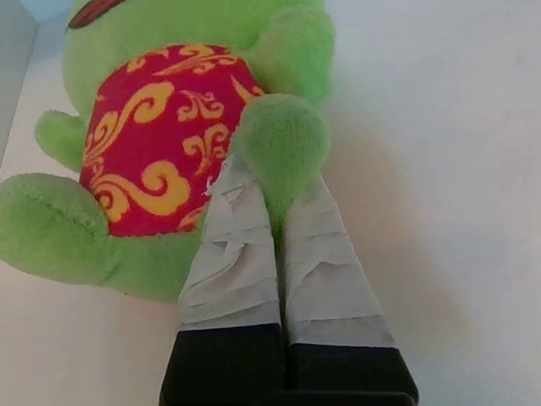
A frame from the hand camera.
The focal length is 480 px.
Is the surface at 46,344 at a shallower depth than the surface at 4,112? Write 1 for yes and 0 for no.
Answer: 1
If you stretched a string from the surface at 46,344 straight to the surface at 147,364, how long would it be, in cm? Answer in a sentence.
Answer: The actual distance between the surface at 46,344 and the surface at 147,364 is close to 4.7 centimetres.
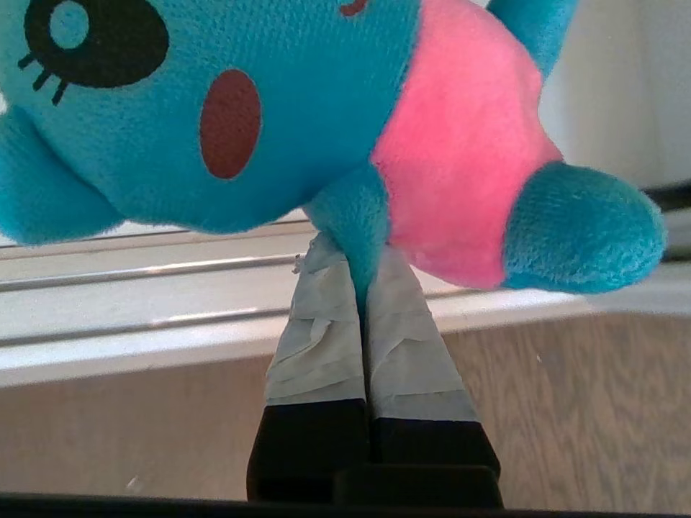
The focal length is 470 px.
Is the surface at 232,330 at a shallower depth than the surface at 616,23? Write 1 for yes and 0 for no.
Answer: 1
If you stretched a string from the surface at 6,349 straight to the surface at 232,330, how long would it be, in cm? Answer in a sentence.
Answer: The actual distance between the surface at 6,349 and the surface at 232,330 is close to 16.3 centimetres.
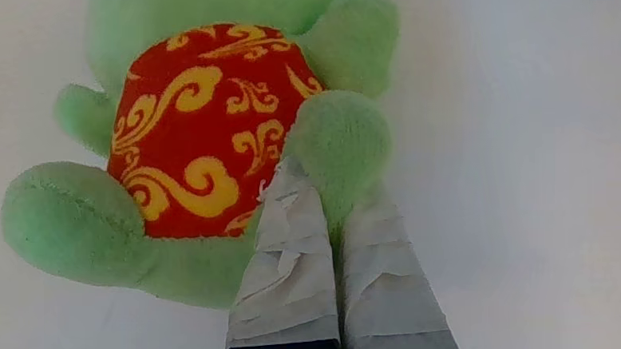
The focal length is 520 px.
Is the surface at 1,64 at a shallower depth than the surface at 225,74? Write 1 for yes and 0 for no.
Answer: 0
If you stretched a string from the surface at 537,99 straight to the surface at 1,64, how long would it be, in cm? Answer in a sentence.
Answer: The actual distance between the surface at 537,99 and the surface at 1,64 is close to 25.0 centimetres.
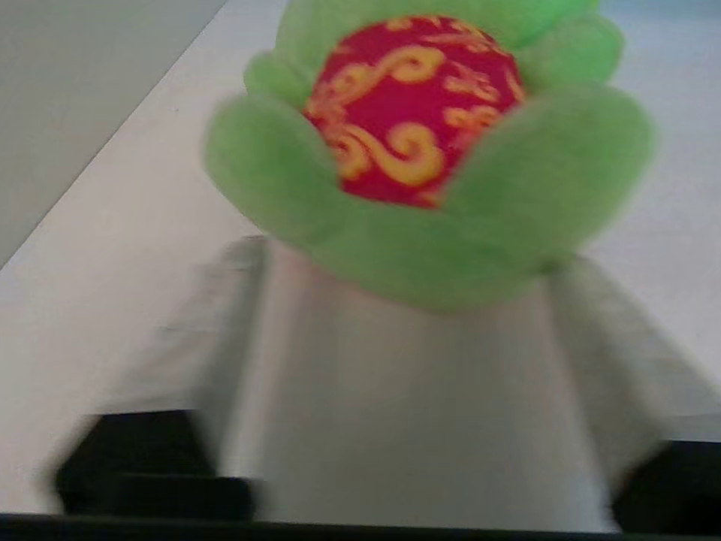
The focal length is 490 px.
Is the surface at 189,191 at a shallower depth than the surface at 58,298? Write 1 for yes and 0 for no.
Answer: 0
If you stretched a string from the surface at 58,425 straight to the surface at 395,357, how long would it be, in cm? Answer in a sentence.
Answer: The actual distance between the surface at 58,425 and the surface at 395,357 is close to 10.4 centimetres.
